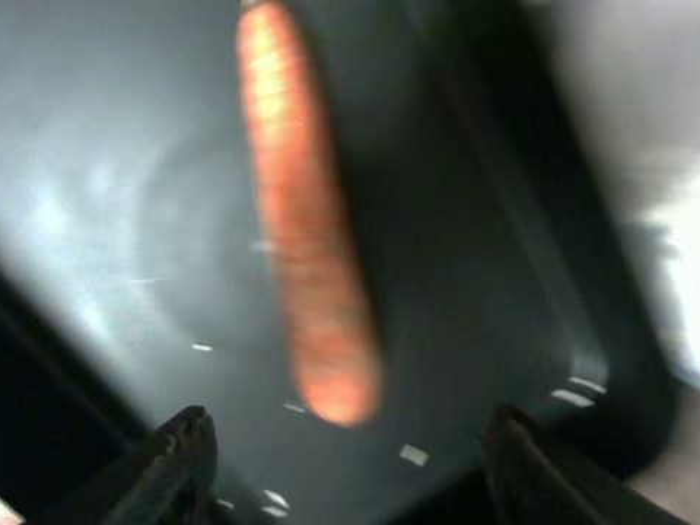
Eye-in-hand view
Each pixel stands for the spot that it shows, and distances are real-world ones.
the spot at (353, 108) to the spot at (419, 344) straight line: 9 cm
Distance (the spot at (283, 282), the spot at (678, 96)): 16 cm
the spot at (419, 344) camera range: 18 cm
